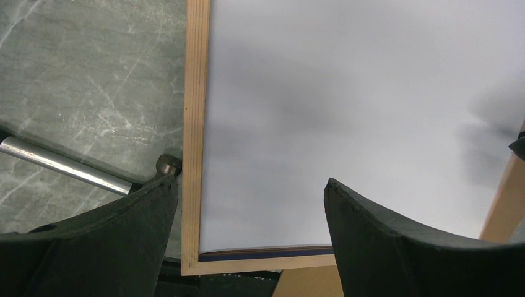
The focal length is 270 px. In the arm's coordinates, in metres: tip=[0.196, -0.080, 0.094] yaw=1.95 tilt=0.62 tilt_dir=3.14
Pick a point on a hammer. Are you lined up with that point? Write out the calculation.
Hammer: at (28, 151)
Where the gripper would land if it went straight down: (228, 139)
Error right in the image ≈ -0.146 m
Error up in the image ≈ 0.000 m
Image right, in the arm's axes = (cos(yaw), sin(yaw)) = (cos(1.95), sin(1.95)) = (-0.370, 0.929)
Image up, in the arm's axes = (-sin(yaw), cos(yaw)) = (-0.929, -0.370)
Move = error right · image right + error up · image up = -0.146 · (-0.370, 0.929) + 0.000 · (-0.929, -0.370) = (0.054, -0.136) m
Goal = tip + move = (0.196, -0.080) + (0.054, -0.136) = (0.250, -0.216) m
Length of the move = √(0.054² + (-0.136)²) = 0.146 m
Lined up (within 0.02 m)? 0.146 ≥ 0.02, so no
